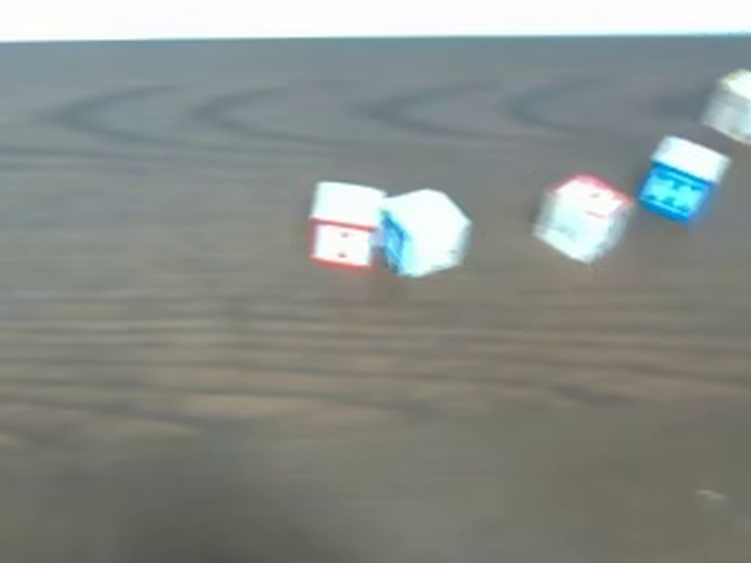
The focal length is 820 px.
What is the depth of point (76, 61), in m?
0.550
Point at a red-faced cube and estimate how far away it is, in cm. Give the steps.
Pixel: (346, 206)
Endpoints: (335, 266), (351, 185)
Span in the image = sqrt((351 - 335)**2 + (266 - 185)**2) = 83 px
Physical span ~ 4.2 cm
Distance = focal length * physical span / span in the image = 820 * 4.2 / 83 = 41.5 cm
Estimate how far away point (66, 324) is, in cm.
39.5
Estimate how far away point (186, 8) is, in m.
0.559
